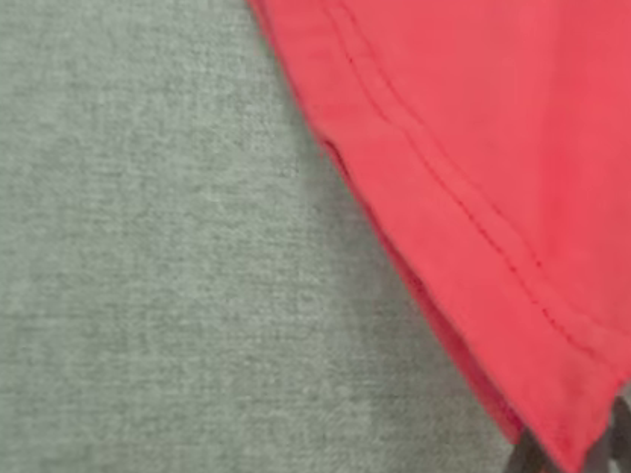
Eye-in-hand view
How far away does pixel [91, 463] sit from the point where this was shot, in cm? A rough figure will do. 12 cm
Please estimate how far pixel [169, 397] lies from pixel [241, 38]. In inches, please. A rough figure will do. 3 in
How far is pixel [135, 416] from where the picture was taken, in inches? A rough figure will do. 5 in
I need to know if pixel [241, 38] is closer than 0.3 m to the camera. Yep
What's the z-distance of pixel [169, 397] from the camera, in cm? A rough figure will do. 13 cm
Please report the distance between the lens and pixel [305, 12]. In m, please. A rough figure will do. 0.17 m
